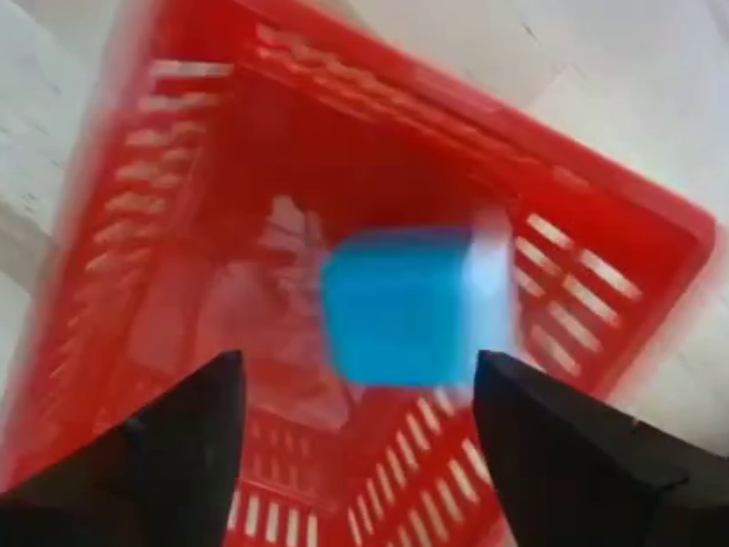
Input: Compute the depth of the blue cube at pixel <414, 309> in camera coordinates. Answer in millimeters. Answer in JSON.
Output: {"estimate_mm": 138}
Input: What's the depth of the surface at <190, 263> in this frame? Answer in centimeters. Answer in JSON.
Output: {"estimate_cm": 16.6}
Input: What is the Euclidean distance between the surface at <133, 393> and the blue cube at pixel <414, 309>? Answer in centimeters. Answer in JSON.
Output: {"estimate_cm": 9.8}
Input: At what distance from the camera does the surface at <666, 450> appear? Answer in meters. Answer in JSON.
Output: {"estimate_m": 0.072}
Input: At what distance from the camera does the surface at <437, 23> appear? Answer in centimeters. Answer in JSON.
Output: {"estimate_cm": 15.5}
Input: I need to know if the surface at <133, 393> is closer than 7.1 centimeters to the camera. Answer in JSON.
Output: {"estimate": false}
